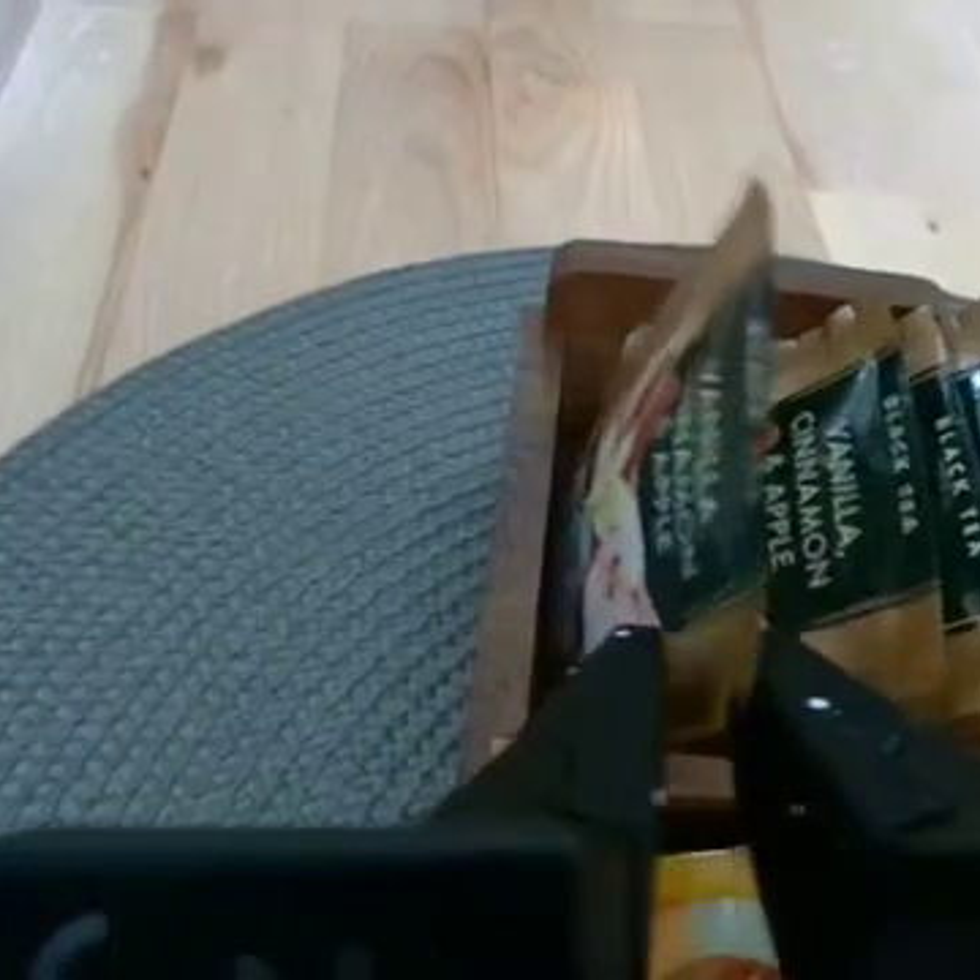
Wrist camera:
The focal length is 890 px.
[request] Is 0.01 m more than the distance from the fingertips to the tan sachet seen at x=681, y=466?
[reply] No.
